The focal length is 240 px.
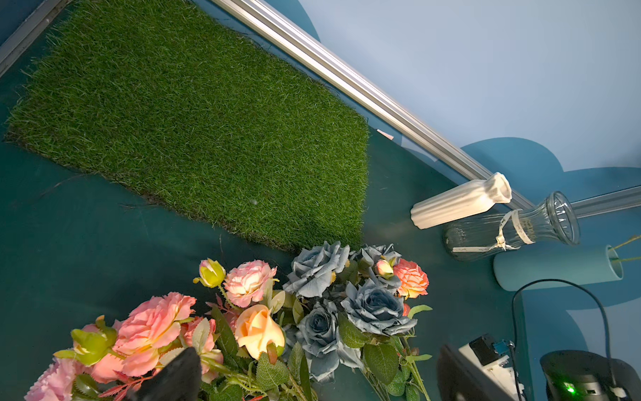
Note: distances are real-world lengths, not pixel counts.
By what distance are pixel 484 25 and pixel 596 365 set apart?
436 mm

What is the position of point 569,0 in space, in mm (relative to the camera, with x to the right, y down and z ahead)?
(334, -249, 340)

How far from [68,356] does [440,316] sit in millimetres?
572

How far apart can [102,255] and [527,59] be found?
663mm

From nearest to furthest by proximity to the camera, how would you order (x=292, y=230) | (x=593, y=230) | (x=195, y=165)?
(x=195, y=165) → (x=292, y=230) → (x=593, y=230)

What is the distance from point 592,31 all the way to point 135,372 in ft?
2.227

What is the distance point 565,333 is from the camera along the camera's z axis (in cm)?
60.5

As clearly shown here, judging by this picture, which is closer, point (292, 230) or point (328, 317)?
point (328, 317)

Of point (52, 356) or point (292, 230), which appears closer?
point (52, 356)

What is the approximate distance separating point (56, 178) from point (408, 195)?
57.4 cm

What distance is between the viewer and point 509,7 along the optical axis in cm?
35.7

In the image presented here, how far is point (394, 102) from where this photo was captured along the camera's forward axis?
48.1 centimetres

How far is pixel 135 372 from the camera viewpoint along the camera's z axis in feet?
0.635

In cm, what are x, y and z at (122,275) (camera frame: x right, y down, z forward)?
(-23.0, 8.2, 26.9)

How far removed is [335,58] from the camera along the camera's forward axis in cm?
43.2

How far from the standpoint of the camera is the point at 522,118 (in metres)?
0.497

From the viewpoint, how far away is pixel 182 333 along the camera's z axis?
231 mm

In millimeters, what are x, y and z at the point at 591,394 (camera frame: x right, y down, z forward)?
(276, 182, 232)

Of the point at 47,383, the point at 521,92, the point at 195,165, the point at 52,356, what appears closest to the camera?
the point at 47,383

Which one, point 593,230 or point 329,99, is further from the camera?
point 593,230

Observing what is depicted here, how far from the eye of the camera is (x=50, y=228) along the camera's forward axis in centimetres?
25.3

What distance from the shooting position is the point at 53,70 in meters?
0.290
